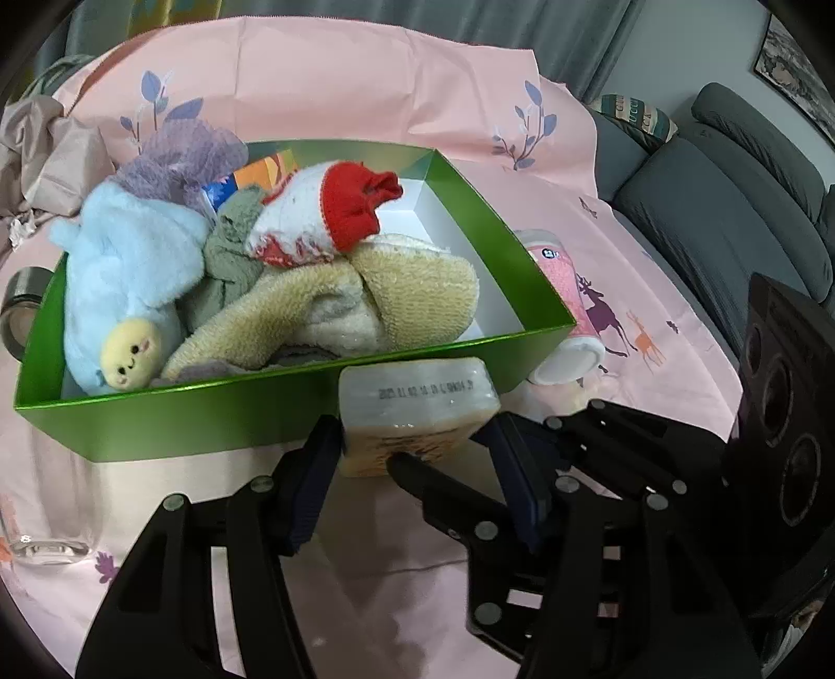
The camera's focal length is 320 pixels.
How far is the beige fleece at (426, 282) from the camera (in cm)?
14.6
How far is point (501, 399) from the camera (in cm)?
19.5
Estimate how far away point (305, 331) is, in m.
0.135
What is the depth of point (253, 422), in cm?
11.4
